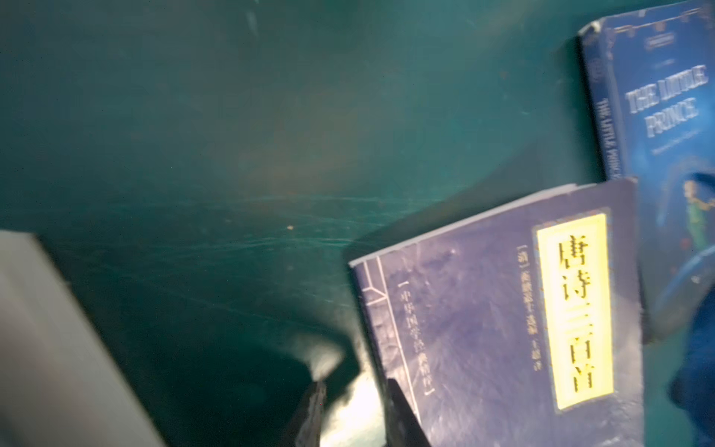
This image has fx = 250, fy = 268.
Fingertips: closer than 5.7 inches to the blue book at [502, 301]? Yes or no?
Yes
